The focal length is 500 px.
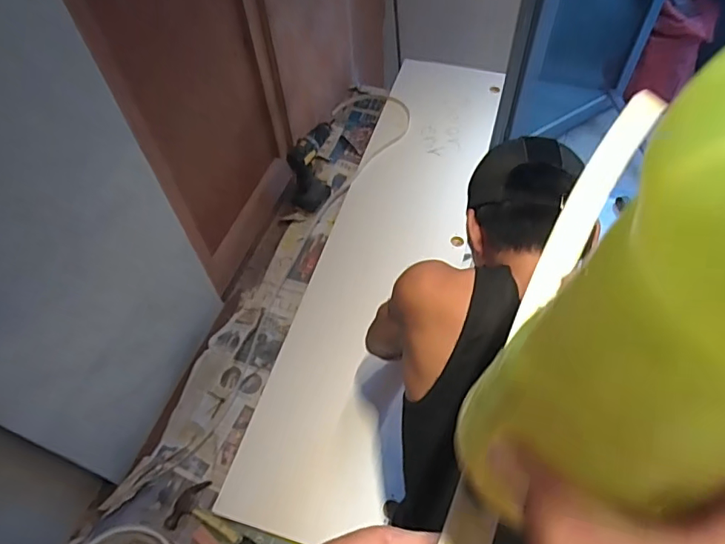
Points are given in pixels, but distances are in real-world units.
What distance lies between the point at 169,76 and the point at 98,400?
0.590 metres

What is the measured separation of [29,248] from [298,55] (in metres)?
0.765

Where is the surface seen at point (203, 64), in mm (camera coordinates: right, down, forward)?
(-307, -401, 972)

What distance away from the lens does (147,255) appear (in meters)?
0.930

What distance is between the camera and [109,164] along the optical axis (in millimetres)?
802

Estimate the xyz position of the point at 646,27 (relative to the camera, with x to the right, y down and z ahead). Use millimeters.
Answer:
(1191, -1023, 2113)

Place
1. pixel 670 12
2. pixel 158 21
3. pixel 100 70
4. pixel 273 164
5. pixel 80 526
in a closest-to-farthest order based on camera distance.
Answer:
pixel 100 70, pixel 158 21, pixel 80 526, pixel 273 164, pixel 670 12

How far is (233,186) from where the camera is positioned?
3.809 feet

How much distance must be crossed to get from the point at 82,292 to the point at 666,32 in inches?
97.16

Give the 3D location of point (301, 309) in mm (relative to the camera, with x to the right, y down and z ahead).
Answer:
(-142, 87, 1170)

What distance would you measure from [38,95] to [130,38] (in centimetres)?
20.2

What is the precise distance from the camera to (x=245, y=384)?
3.533 ft

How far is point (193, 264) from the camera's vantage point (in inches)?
40.92

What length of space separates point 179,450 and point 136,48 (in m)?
0.746

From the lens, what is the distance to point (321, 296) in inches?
46.64

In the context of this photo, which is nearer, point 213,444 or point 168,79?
point 168,79

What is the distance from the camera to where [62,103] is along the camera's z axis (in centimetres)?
68.5

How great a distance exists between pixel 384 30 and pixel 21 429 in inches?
61.86

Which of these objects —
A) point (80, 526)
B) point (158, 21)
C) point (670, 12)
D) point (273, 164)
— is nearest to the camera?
point (158, 21)

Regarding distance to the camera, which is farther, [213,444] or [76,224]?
[213,444]

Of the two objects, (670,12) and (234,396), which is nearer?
(234,396)

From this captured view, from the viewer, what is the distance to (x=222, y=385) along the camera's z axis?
1.075 metres

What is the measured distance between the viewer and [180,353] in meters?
1.064
